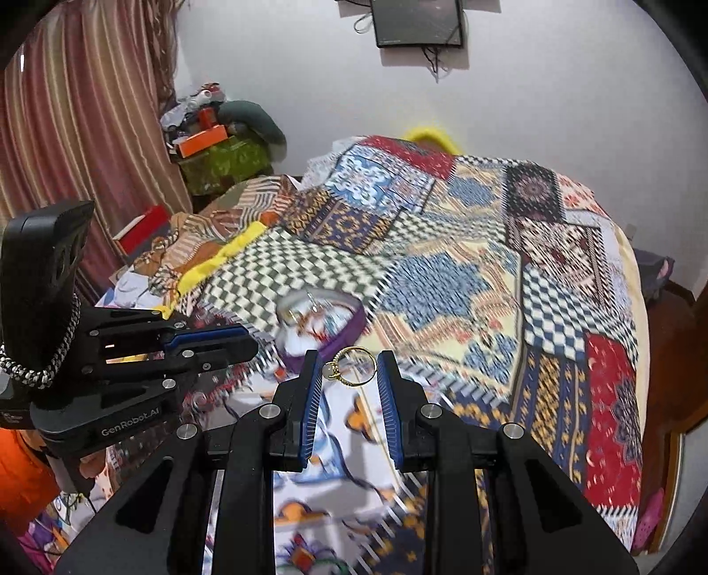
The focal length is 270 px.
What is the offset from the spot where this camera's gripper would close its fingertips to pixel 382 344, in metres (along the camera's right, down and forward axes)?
(0.037, 0.016, 0.146)

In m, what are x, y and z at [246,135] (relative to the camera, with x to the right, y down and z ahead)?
(-0.593, -0.950, 1.382)

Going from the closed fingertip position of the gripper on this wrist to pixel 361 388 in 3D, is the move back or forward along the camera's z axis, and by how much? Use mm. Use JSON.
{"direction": "forward", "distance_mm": 86}

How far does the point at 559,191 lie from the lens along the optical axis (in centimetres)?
45.9

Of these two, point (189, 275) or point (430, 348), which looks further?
point (189, 275)

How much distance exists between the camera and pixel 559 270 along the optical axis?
33.5 cm

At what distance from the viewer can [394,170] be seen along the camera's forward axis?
569mm

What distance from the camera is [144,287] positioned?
26.33 inches

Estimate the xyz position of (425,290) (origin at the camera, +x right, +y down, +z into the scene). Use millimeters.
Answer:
(95, -2, 316)

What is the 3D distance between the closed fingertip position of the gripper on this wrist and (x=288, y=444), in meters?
0.064

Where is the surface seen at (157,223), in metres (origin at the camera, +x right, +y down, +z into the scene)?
(-0.855, -0.318, 1.009)

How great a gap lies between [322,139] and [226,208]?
0.759 m

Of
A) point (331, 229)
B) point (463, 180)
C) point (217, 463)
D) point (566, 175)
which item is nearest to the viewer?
point (217, 463)

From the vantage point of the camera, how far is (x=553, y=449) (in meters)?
0.151

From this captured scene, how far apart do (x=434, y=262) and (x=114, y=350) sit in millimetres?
355

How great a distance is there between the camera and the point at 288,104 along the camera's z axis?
1.314 meters

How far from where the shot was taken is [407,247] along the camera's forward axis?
41.9 centimetres

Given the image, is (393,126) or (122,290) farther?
(393,126)

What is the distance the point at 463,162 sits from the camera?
66.3cm

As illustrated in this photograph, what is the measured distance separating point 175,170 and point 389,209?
5.394 feet

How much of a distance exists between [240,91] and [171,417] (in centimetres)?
195.4

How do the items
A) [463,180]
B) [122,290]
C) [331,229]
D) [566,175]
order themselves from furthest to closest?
[566,175], [122,290], [463,180], [331,229]

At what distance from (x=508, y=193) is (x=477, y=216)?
0.574ft

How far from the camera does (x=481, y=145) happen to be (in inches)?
41.51

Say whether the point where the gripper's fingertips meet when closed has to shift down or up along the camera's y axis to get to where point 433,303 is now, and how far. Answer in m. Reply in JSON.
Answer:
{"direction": "up", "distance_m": 0.024}

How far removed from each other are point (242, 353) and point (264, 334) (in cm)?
17.2

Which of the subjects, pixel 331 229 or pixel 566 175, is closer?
pixel 331 229
